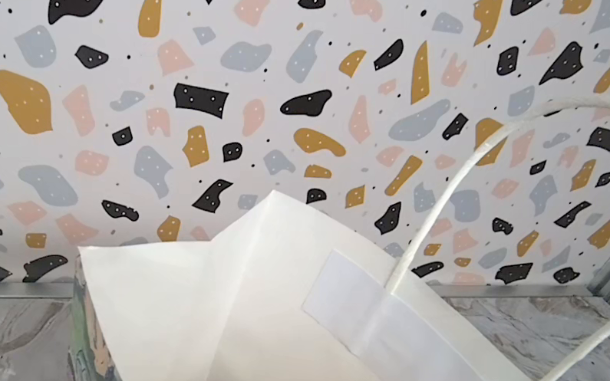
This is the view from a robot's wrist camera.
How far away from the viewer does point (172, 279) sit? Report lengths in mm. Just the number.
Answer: 223
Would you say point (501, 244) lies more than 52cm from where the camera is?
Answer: Yep
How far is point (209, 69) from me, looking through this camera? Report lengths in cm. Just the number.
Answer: 49.0
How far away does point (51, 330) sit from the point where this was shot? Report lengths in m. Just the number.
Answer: 0.461
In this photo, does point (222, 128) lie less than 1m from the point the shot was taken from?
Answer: Yep
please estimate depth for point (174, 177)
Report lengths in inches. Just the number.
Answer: 21.0
